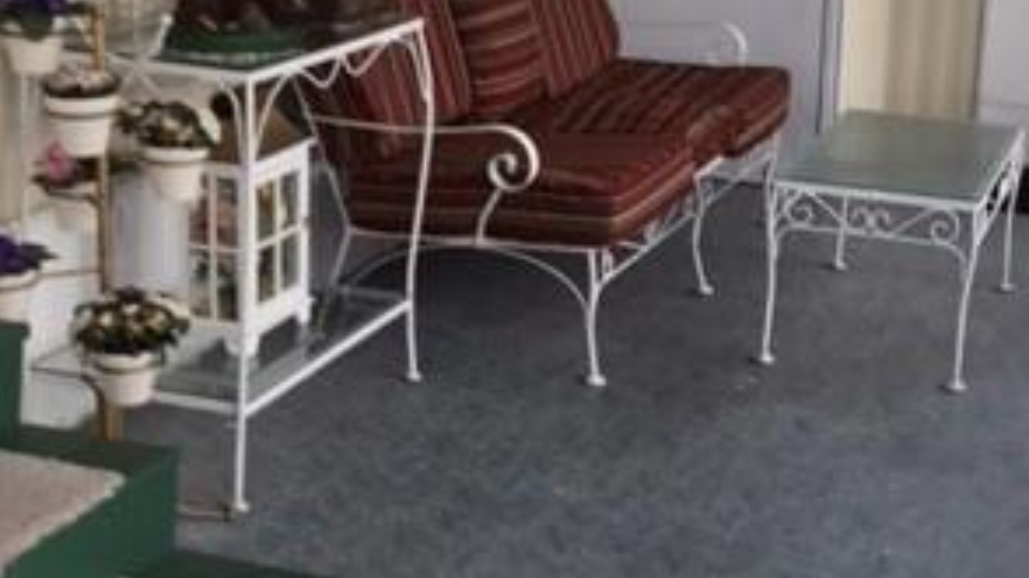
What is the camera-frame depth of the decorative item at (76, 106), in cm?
330.8
